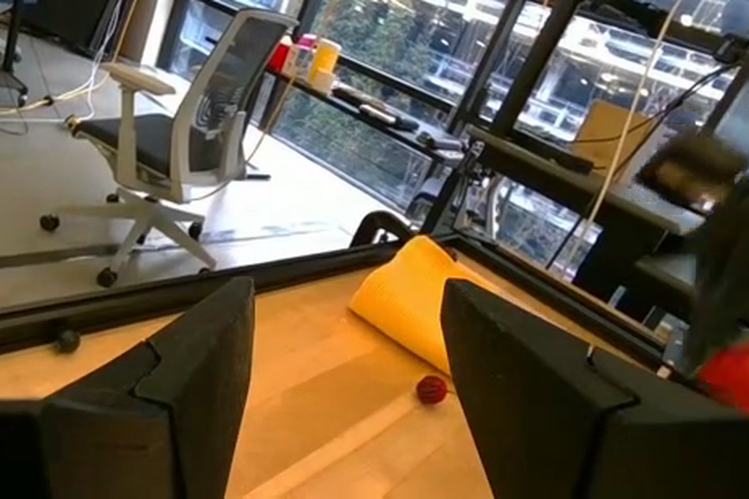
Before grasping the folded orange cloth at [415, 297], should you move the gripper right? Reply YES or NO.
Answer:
YES
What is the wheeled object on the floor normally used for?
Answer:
Sitting at a desk
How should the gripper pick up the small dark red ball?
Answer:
Gently, closing slowly so it doesn't roll
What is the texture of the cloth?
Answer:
It has a fine ribbed texture.
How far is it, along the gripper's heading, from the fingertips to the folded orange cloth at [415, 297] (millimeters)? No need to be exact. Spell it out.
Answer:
Three hundred forty millimetres
